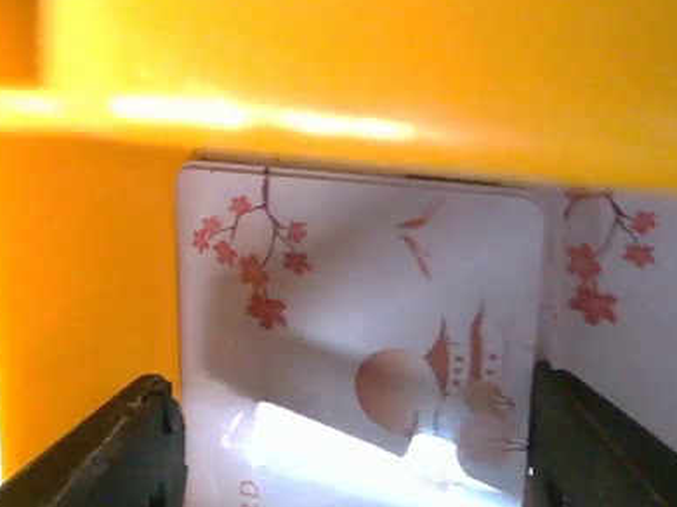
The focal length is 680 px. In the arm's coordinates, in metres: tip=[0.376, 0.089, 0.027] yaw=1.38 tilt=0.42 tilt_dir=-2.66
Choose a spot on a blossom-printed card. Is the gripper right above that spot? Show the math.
Blossom-printed card: at (358, 313)
Going straight down, the gripper lands at: (355, 409)
Offset right in the picture ≈ 0.002 m
Offset up in the picture ≈ 0.016 m
Picture right, in the arm's axes = (cos(yaw), sin(yaw)) = (cos(1.38), sin(1.38)) = (0.190, 0.982)
Picture up, in the arm's axes = (-sin(yaw), cos(yaw)) = (-0.982, 0.190)
Move = offset right · picture right + offset up · picture up = 0.002 · (0.190, 0.982) + 0.016 · (-0.982, 0.190) = (-0.015, 0.005) m
Target = tip + move = (0.376, 0.089) + (-0.015, 0.005) = (0.361, 0.094) m
Length of the move = √((-0.015)² + 0.005²) = 0.016 m
Lined up (within 0.02 m)? 0.016 < 0.02, so yes
